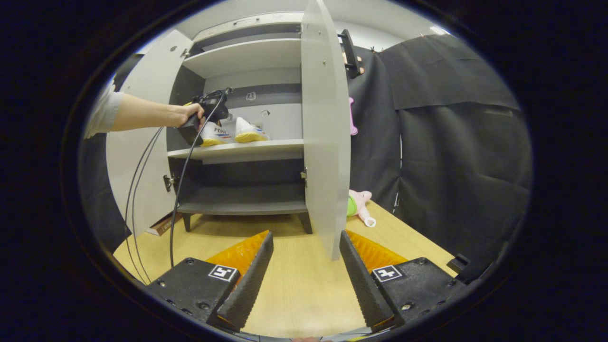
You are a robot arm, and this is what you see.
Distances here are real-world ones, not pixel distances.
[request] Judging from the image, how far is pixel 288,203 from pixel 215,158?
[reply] Approx. 45.0 cm
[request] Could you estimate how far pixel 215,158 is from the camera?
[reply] Approx. 62.0 cm
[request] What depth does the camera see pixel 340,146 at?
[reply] Approx. 16.5 cm
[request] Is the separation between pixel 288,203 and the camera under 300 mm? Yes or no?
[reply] No
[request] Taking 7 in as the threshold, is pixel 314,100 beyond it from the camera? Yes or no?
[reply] Yes
